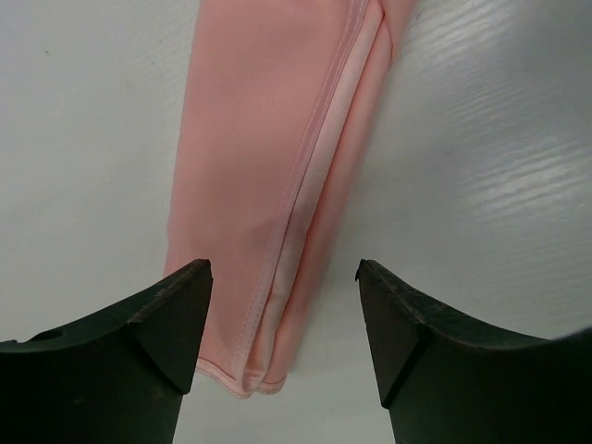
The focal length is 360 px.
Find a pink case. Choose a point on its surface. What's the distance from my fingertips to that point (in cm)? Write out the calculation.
Where the fingertips would meet: at (284, 266), depth ≈ 14.9 cm
Pink case: at (287, 78), depth ≈ 16.5 cm
Ahead = object depth − fingertip depth = 16.5 − 14.9 = 1.6 cm
Right of the fingertips ≈ 0.1 cm
Down from the fingertips ≈ -8.4 cm
Total distance = √(ahead² + right² + down²) = √(1.6² + 0.1² + (-8.4)²) = 8.6 cm
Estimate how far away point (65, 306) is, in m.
0.246
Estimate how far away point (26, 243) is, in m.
0.236
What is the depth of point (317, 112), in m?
0.164
